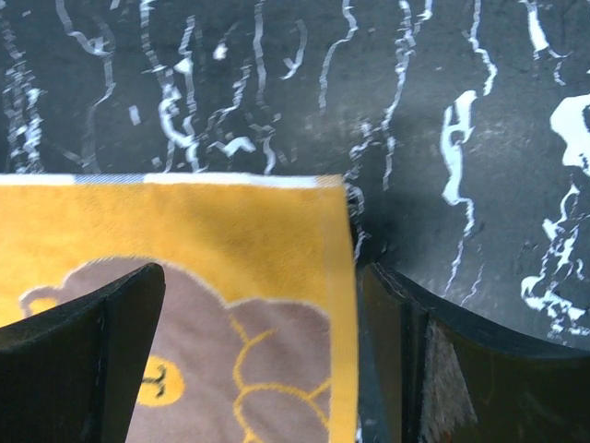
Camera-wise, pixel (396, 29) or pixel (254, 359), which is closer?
Pixel (396, 29)
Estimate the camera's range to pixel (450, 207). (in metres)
0.195 metres
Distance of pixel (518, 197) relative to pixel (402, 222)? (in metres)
0.054 metres
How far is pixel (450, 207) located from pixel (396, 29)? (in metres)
0.086 metres
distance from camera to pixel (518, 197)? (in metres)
0.188 metres
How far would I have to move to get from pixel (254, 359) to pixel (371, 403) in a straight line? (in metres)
0.070 metres
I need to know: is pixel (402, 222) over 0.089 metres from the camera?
Yes
